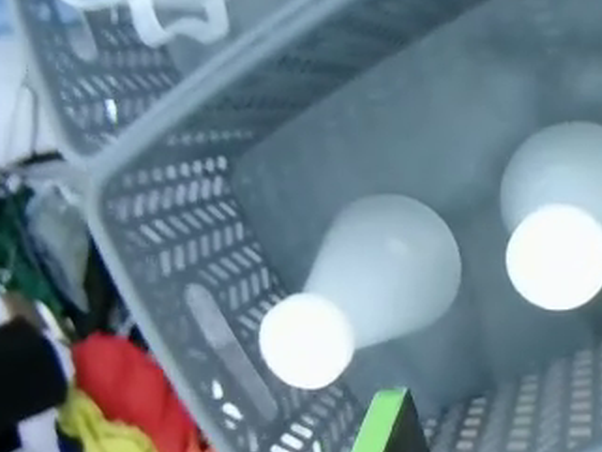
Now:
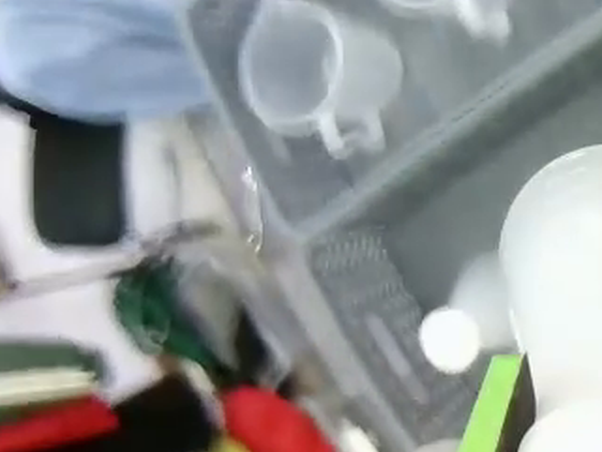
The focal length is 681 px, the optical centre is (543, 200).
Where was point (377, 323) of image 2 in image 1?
[204, 301]
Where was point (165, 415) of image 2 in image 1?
[13, 364]
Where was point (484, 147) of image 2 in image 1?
[375, 38]
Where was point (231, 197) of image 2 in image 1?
hidden
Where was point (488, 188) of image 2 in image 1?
[376, 104]
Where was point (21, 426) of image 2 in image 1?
out of view
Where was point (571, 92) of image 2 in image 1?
out of view
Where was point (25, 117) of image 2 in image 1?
out of view
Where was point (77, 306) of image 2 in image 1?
out of view
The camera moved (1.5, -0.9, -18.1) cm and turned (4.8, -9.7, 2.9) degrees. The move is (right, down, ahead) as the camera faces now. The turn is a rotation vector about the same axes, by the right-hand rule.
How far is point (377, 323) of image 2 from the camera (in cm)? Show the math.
Same point in image 1: (204, 301)
Lens distortion: too large to triangulate
Estimated depth ~ 53.8 cm
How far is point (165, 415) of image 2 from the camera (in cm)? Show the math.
Same point in image 1: (13, 364)
Lens distortion: too large to triangulate
Estimated depth ~ 130.1 cm
